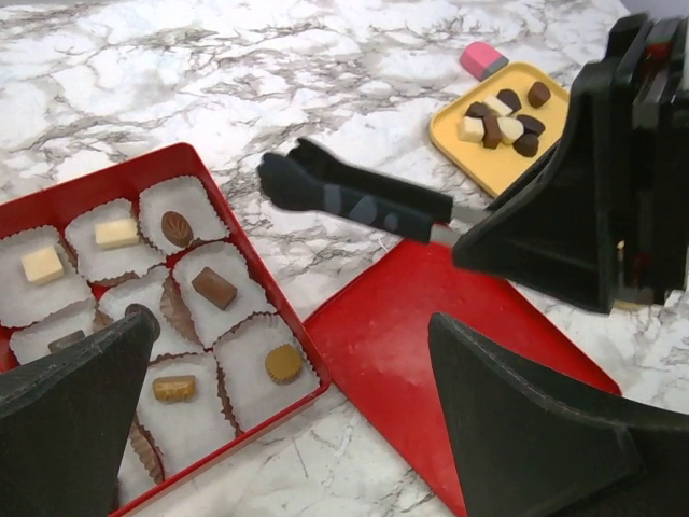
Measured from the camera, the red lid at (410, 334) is 43.4 cm away.
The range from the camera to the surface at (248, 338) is 39.1 cm.
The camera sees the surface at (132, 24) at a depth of 54.1 cm.
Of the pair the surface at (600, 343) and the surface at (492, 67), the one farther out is the surface at (492, 67).
